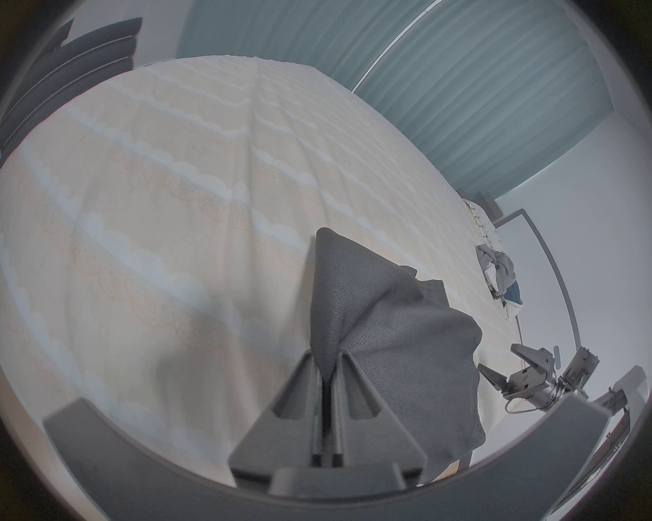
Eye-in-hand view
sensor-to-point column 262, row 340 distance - 0.09 m
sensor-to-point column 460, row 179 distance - 1.32 m
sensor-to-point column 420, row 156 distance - 0.82 m
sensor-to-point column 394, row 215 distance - 0.26 m
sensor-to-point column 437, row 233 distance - 0.35 m
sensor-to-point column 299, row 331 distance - 0.11 m
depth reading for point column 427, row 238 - 0.30 m
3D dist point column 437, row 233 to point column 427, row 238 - 0.08 m
